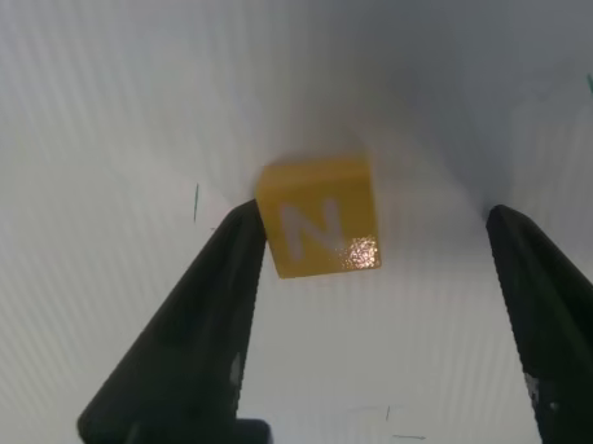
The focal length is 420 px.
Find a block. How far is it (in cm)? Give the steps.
Location: (313, 193)
Edges: (310, 160), (324, 273)
Size in the image = √((324 - 310)² + (273 - 160)²) = 114 px
Real size ≈ 3.1 cm
Distance from the camera = focal length × real size / size in the image = 420 × 3.1 / 114 = 11.4 cm
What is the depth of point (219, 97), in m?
0.109
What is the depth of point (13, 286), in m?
0.142
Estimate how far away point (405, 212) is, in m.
0.125
